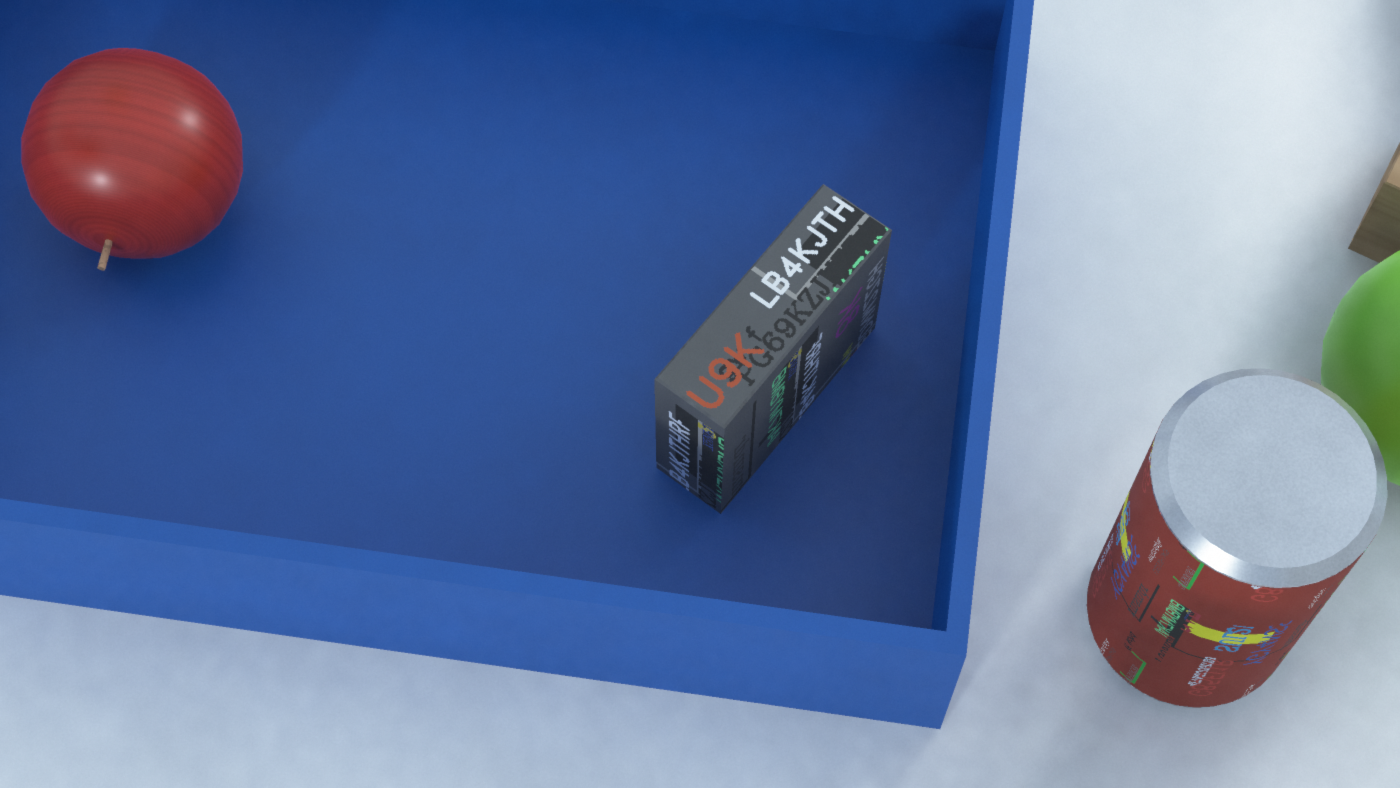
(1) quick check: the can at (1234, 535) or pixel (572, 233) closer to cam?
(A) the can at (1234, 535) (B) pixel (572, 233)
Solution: A
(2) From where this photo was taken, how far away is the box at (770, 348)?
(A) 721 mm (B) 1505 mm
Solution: A
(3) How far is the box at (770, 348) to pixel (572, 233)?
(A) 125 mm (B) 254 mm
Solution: A
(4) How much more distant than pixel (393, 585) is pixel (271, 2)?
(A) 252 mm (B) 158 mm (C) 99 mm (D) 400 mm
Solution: B
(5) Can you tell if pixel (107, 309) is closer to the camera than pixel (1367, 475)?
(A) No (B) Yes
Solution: A
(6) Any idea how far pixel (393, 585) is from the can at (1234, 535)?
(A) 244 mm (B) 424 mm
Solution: A
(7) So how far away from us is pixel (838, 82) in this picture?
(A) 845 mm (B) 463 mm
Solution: A
